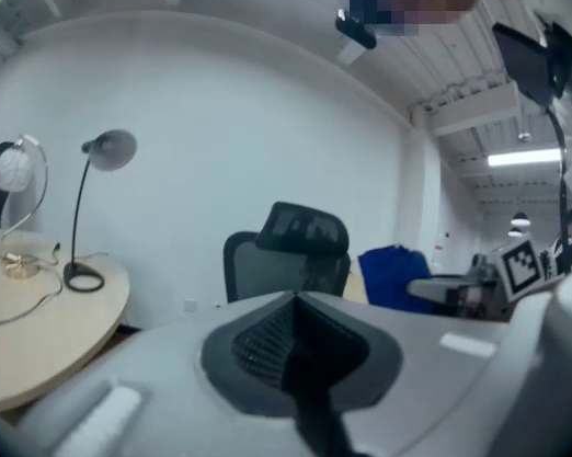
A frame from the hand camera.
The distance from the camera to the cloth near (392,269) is 22 centimeters.
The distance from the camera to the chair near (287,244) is 47 centimeters.
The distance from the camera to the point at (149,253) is 80 centimeters.
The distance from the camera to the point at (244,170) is 99 centimeters.
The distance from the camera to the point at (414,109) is 160 centimeters.
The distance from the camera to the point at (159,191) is 80 centimeters.
